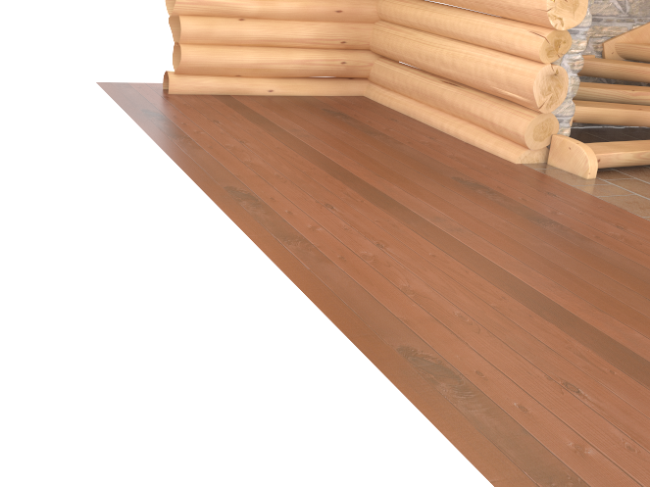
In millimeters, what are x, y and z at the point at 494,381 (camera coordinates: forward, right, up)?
(3838, 754, -614)

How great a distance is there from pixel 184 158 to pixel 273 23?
321 centimetres

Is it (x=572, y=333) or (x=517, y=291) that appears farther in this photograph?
(x=517, y=291)

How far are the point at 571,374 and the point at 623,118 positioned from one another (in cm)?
490

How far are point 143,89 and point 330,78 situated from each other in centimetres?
216

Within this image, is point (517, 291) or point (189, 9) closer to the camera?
point (517, 291)

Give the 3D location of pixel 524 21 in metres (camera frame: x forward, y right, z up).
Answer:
(7.72, 1.75, 1.96)

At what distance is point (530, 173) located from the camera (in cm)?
745

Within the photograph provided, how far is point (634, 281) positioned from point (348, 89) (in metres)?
5.67

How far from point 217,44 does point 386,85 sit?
1959mm

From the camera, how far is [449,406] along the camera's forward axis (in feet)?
11.8

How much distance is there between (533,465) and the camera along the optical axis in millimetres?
3229

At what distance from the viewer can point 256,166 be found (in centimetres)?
695

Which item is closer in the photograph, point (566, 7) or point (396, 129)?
point (566, 7)

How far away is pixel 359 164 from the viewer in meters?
7.28

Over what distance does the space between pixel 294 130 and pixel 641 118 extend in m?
3.29

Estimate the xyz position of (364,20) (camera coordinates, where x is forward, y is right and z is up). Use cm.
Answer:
(1004, 45, 255)

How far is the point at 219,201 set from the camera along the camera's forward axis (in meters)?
6.00

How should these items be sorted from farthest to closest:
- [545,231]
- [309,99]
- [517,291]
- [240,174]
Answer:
[309,99]
[240,174]
[545,231]
[517,291]

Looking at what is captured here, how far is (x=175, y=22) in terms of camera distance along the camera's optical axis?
31.2 feet

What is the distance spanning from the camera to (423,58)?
29.9 feet

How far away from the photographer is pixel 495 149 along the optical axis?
26.3 ft

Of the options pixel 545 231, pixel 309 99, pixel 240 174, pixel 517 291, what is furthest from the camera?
pixel 309 99
